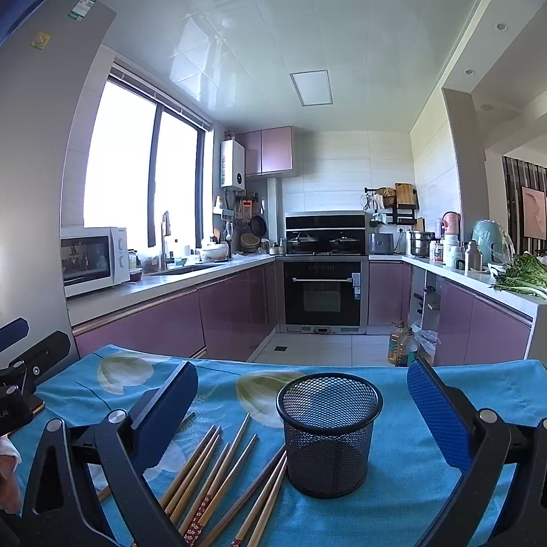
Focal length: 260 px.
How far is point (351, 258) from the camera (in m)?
2.38
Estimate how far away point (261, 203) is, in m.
2.98
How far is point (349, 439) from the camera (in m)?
0.17
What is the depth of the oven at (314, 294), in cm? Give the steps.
Physical span ≈ 82.1 cm
Opposite edges: (284, 294), (367, 295)
Span in the image = √((367 − 284)² + (295 − 294)²) = 83 px
Depth = focal length × physical span / span in the image = 260 × 82.1 / 83 = 257.2 cm
